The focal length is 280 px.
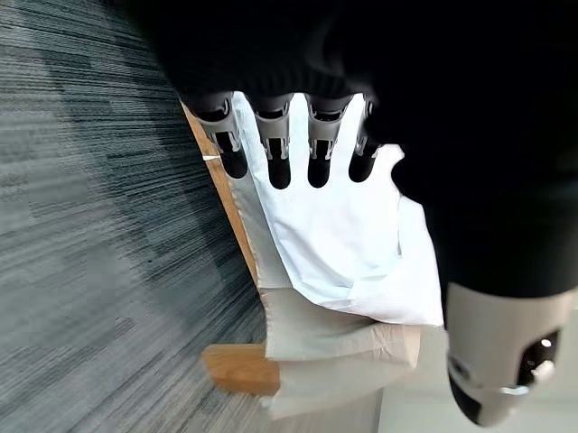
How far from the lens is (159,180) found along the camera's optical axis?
678 millimetres

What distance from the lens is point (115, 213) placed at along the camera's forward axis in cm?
57.9

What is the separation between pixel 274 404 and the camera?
59.2cm

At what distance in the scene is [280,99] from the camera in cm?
11.5

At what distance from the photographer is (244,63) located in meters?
0.063

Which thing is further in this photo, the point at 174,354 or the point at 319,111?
the point at 174,354

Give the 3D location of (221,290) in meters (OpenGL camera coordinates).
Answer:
(-0.207, -0.161, -0.793)

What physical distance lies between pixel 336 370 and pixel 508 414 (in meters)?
0.519

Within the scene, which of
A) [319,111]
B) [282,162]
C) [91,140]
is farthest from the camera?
[91,140]

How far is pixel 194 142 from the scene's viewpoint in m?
0.791

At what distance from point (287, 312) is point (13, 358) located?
42.8 cm

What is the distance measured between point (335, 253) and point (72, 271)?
464 millimetres

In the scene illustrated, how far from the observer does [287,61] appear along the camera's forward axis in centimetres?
6.1

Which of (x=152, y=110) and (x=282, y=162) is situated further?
(x=152, y=110)

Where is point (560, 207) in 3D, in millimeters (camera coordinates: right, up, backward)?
(46, 4, -50)

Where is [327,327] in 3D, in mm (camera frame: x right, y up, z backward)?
(59, -174, -517)

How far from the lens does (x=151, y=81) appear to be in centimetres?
69.6

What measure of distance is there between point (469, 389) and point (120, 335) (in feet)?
2.082

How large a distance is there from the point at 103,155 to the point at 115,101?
131 mm

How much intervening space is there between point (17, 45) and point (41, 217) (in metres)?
0.299

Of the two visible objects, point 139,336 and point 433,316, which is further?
point 139,336

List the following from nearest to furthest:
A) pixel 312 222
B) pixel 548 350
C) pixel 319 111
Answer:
pixel 548 350
pixel 319 111
pixel 312 222

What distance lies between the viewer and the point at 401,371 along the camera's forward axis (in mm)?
530
